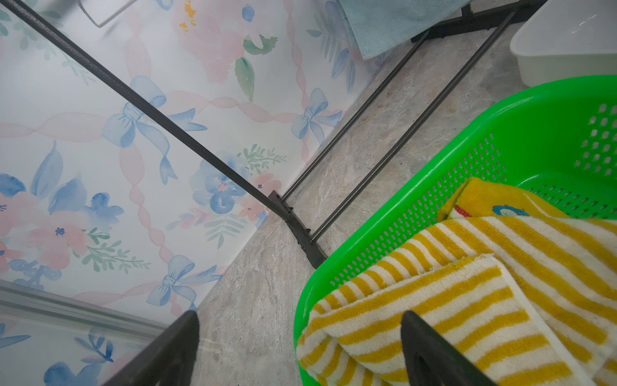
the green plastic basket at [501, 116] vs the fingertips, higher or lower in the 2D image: Higher.
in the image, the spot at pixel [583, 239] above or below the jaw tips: Above.
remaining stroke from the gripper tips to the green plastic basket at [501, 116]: 179 mm.
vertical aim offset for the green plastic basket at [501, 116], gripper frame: 55 mm up.
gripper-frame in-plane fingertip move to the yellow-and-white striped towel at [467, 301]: 124 mm to the right / 52 mm down.
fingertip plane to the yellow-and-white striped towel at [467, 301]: 50 mm.
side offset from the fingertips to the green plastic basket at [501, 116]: 211 mm to the right.
